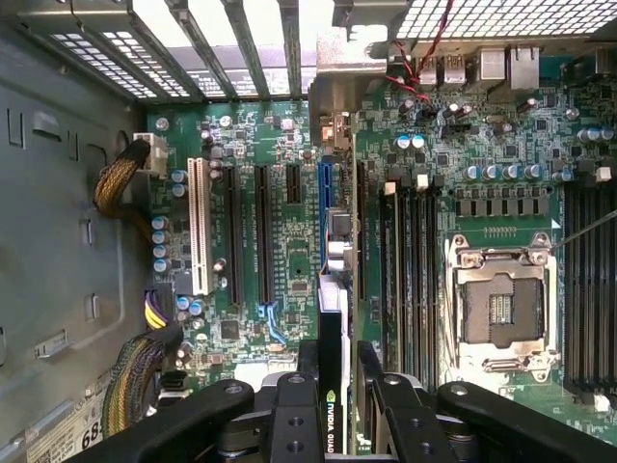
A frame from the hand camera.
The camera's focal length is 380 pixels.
### Give the depth of the point at [458, 115] relative to the camera. In cm, please. Reply in plain English.
From the viewpoint of this photo, the point at [458, 115] is 24.1 centimetres away.

### Determine whether the point at [98, 340] is positioned at a distance of less than 40 centimetres from the camera.
yes

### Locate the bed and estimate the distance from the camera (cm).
The camera can't see the bed from here.

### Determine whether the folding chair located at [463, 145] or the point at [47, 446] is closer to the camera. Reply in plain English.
I can't answer that: there isn't a folding chair in the photo.

### What's the 3D distance the point at [78, 294] to the motherboard located at [289, 240] in cm? Reply in plain English.
The vector from the point at [78, 294] to the motherboard located at [289, 240] has a length of 12.2 centimetres.

